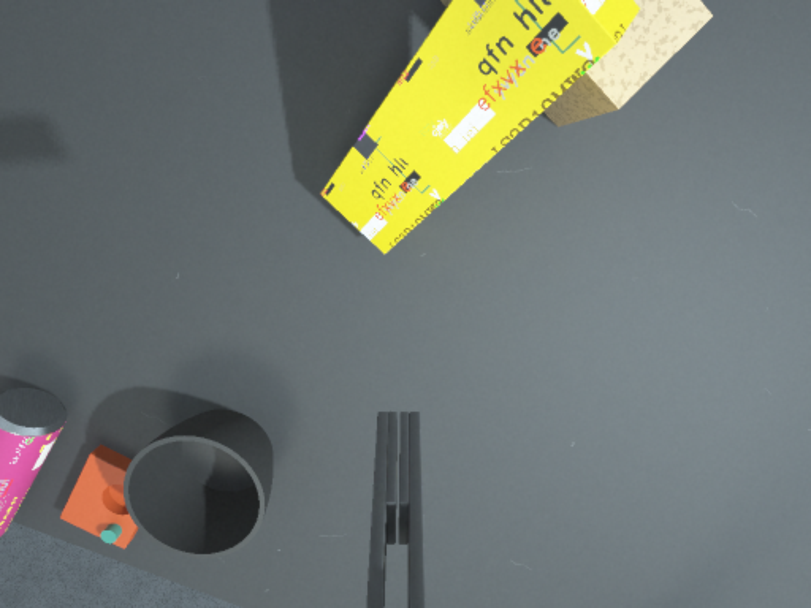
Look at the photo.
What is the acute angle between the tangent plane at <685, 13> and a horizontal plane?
0 deg
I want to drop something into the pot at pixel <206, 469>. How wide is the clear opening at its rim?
9.7 cm
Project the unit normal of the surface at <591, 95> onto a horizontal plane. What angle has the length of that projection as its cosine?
0 deg
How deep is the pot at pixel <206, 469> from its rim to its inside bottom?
6.1 cm
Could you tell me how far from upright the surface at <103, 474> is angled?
90 deg
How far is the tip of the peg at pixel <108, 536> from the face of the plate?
0.9 cm
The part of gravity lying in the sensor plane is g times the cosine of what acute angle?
75 deg
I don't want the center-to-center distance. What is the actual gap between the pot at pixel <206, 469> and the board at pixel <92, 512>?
1.5 cm
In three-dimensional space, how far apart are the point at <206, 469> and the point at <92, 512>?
10.5 cm
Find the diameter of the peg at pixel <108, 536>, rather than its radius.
1.4 cm
